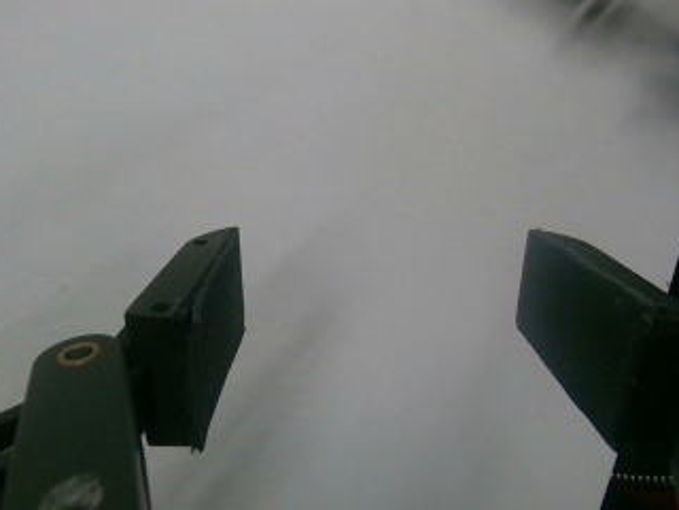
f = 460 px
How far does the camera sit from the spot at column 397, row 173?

20.9 centimeters

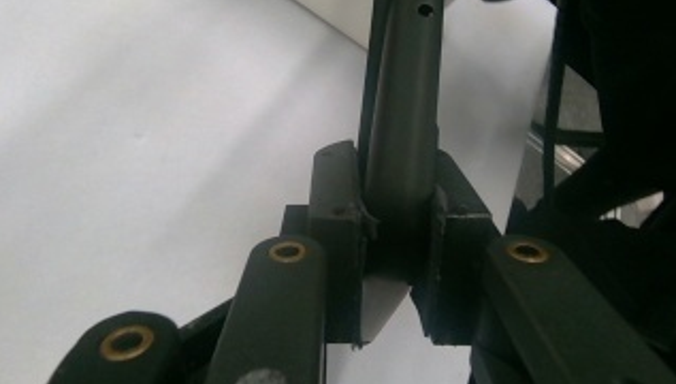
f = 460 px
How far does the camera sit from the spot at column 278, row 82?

31.8 centimeters

